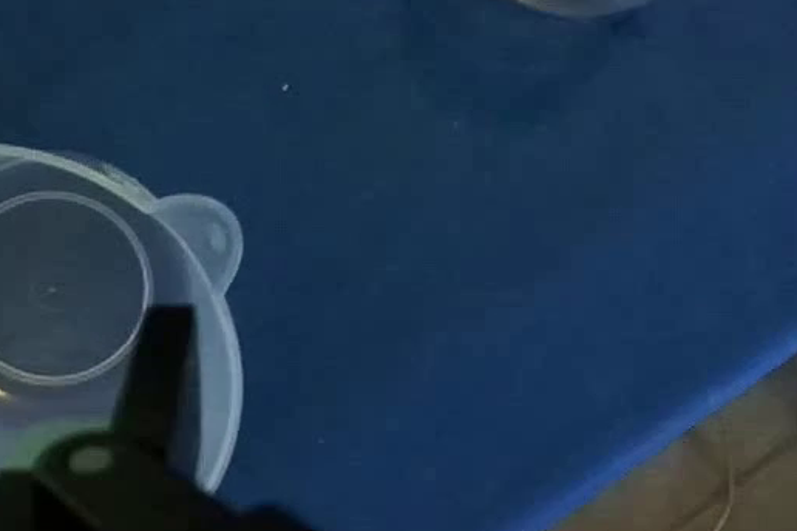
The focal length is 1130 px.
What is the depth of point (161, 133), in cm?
40.8
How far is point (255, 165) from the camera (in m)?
0.414
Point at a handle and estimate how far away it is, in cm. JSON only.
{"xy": [201, 221], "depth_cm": 41.0}
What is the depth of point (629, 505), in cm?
152.5
